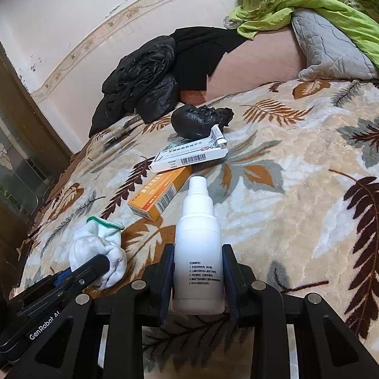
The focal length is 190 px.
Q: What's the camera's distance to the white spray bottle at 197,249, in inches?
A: Approximately 4.0 inches.
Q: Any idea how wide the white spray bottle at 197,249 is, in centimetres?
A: Approximately 2.8 centimetres.
